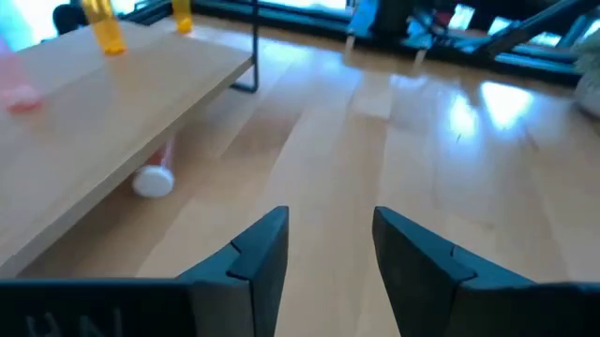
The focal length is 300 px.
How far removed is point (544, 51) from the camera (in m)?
0.492

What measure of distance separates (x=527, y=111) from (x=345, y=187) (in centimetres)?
31.8

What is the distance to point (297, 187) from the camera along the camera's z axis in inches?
10.79

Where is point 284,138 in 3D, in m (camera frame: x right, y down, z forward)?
(-0.019, -0.036, 0.329)

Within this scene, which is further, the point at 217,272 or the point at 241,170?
the point at 241,170

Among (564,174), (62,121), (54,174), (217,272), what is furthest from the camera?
(564,174)

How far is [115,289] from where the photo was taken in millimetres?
35

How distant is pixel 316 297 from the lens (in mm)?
198

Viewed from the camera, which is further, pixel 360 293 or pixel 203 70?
pixel 203 70

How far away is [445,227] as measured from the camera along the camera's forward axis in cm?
25.2

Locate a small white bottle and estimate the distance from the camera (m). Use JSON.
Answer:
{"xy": [152, 181], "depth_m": 0.245}

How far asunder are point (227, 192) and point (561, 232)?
290 millimetres

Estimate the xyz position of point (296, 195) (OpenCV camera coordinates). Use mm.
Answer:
(-5, 21, 267)

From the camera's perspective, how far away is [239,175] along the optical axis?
0.280 meters

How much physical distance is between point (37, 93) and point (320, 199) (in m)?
0.255

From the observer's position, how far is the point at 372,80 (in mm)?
447

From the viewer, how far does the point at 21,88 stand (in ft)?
0.777

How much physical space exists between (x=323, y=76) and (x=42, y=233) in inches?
14.65
